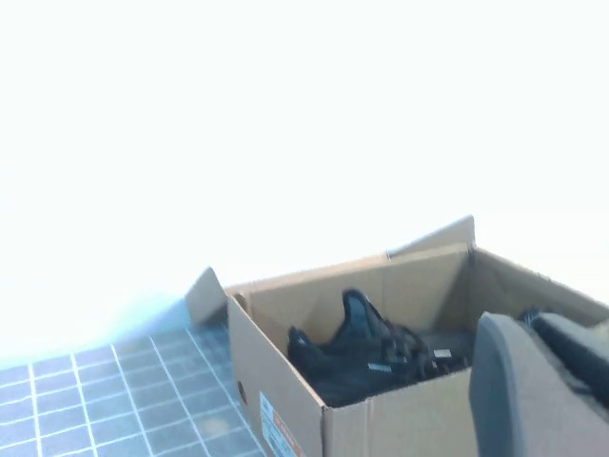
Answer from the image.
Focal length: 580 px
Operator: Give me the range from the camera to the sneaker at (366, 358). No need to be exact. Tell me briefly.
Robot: It's roughly 56 cm from the lens.
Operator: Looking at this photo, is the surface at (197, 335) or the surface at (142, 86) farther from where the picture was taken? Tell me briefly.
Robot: The surface at (197, 335) is the more distant one.
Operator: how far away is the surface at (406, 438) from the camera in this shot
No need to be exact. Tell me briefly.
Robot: I'd estimate 45 cm.
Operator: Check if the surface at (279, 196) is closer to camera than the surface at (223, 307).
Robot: no
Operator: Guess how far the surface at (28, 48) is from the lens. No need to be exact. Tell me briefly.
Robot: I'd estimate 57 cm.
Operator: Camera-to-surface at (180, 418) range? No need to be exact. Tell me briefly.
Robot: About 60 cm from the camera.
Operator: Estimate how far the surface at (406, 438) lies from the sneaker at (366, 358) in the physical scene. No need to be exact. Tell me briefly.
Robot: My estimate is 12 cm.
